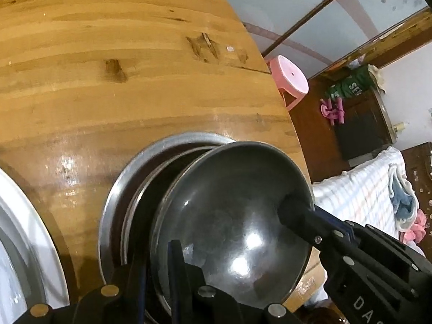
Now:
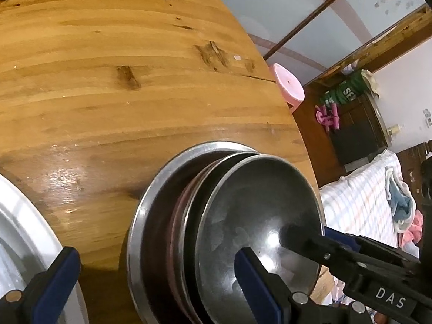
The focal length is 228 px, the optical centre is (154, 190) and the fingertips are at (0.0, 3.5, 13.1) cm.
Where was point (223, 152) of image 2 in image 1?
[205, 141]
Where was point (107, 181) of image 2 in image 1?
[91, 169]
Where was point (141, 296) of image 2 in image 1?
[110, 275]
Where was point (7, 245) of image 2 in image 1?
[0, 228]
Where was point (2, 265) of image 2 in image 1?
out of view
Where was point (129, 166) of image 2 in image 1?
[112, 155]
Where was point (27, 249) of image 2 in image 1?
[16, 231]
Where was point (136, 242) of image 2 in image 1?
[107, 225]
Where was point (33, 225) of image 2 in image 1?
[21, 210]
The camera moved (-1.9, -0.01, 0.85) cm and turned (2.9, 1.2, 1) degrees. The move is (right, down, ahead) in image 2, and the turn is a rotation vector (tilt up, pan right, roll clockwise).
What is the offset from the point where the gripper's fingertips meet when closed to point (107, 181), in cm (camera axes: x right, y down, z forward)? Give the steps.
Same point in image 1: (91, 169)
Lens distortion: small
With the camera's turn undone = (91, 169) rotated by (-2.9, -1.2, -1) degrees = (86, 182)
Disparity in x = 86 - 107 = -21 px
Pixels from centre = 86 - 154 = -68 px
Depth = (focal length * move right - pixels from centre * move ahead) / disparity = (228 * (-1.9) - (-68) * 0.85) / (-21) = (-433.2 - (-57.8)) / (-21) = -375.4 / (-21) = 17.9 cm
Right of the camera = (x - centre x) * depth / focal length = (107 - 154) * 17.9 / 228 = -3.7 cm
Down from the camera = (y - centre y) * depth / focal length = (181 - 190) * 17.9 / 228 = -0.7 cm
Offset = (right, down, depth) - fingertips = (-3.7, -0.7, 17.9) - (0.0, 3.5, 13.1) = (-3.7, -4.2, 4.8) cm
Between the fingers? no
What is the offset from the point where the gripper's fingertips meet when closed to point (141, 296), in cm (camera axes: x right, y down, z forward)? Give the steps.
Same point in image 1: (110, 275)
Lens distortion: small
With the camera's turn undone = (110, 275) rotated by (-2.9, -1.2, -1) degrees = (106, 290)
Disparity in x = 106 - 141 = -35 px
Pixels from centre = 106 - 154 = -48 px
Depth = (focal length * move right - pixels from centre * move ahead) / disparity = (228 * (-1.9) - (-48) * 0.85) / (-35) = (-433.2 - (-40.8)) / (-35) = -392.4 / (-35) = 11.2 cm
Right of the camera: about -0.7 cm
Down from the camera: about 5.6 cm
Offset = (right, down, depth) - fingertips = (-0.7, 5.6, 11.2) - (0.0, 3.5, 13.1) = (-0.7, 2.1, -1.9) cm
Between the fingers? maybe
